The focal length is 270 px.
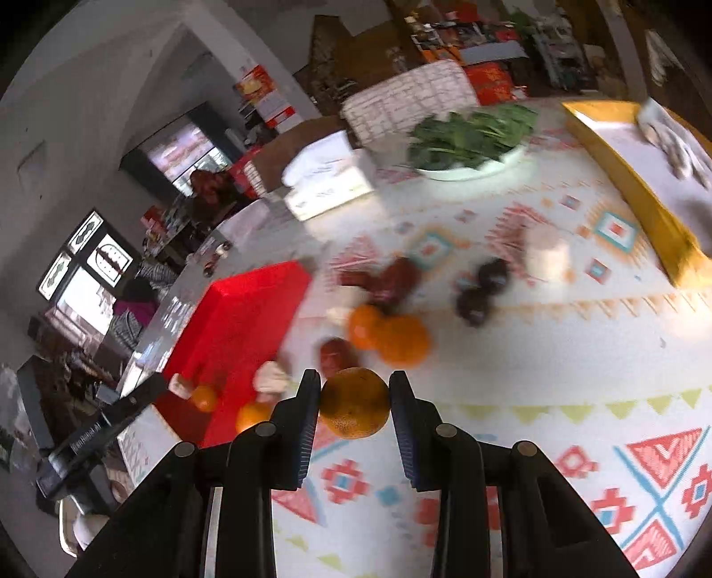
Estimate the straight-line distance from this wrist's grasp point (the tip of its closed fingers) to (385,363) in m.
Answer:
0.072

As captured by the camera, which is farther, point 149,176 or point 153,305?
point 149,176

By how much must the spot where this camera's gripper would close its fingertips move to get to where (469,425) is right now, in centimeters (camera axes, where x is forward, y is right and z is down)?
(0.8, 6.7, 3.2)

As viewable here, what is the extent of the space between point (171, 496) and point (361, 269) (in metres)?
0.261

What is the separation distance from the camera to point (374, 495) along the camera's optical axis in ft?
0.456

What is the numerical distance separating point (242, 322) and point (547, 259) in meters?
0.349

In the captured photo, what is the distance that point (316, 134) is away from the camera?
0.791 metres

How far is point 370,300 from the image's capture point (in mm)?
218

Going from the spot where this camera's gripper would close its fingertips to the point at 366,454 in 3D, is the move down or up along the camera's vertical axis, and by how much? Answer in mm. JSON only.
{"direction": "down", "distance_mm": 60}

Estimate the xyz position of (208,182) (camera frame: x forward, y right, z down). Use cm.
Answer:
(301.8, -191.0, -167.0)

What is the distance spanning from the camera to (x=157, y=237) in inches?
139.21

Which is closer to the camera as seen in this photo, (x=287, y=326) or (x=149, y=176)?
(x=287, y=326)

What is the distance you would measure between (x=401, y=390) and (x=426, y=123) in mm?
400

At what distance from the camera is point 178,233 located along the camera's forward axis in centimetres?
324.3

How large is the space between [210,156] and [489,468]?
7.090 m

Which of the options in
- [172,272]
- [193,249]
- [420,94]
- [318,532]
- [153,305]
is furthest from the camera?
[193,249]

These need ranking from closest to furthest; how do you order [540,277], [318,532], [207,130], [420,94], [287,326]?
[318,532]
[540,277]
[287,326]
[420,94]
[207,130]

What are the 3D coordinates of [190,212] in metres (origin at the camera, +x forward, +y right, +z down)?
(3.048, -2.168, -1.264)

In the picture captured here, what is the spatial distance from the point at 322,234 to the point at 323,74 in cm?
368.2

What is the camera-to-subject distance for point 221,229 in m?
0.894

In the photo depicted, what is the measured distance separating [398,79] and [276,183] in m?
0.599

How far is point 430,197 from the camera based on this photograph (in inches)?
11.78

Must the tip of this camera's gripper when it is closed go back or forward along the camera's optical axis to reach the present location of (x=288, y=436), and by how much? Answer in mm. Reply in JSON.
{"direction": "back", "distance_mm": 53}

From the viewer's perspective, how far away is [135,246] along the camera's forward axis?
154.49 inches

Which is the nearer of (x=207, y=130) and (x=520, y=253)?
(x=520, y=253)

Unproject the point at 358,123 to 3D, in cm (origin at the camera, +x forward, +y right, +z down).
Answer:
(73.1, 2.1, -58.5)

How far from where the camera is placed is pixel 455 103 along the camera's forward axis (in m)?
0.594
